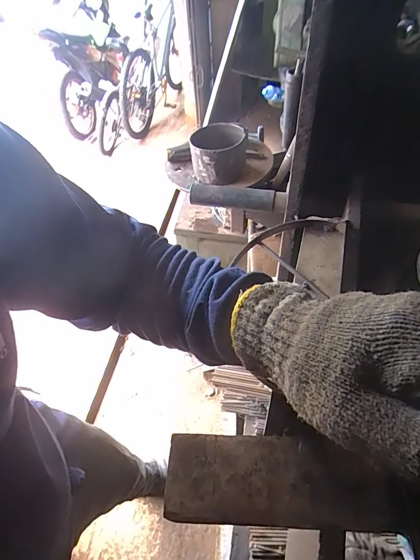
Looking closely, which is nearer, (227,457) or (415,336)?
(415,336)

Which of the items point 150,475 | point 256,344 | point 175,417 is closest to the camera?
point 256,344

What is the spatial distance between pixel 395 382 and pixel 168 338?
187 mm

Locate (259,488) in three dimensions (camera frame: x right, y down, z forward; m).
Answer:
(0.031, 0.132, 0.211)

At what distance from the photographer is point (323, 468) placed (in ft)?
0.700

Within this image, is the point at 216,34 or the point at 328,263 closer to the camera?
the point at 328,263

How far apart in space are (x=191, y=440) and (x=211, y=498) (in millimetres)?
36

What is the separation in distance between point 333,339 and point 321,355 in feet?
0.035

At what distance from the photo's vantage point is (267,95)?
6.803ft

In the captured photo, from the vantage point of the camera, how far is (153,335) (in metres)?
0.307

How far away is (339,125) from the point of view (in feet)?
1.589

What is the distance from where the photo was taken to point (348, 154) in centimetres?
56.6

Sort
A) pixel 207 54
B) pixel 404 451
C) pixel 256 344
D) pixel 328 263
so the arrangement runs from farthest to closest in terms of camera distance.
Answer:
1. pixel 207 54
2. pixel 328 263
3. pixel 256 344
4. pixel 404 451

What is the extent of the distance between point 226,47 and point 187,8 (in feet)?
1.137

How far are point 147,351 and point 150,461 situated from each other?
45.0 centimetres

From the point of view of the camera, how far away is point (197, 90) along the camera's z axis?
246.3cm

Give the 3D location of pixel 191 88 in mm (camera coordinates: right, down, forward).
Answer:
(-140, -1445, 2504)

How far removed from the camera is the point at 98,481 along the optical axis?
0.580m

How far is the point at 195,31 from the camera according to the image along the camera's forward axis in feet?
7.523

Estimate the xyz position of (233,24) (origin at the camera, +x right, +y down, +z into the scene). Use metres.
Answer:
(0.151, -1.668, 2.169)

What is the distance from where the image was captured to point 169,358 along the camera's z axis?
1.355 metres

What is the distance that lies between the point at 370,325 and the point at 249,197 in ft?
1.249

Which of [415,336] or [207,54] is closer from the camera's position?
[415,336]
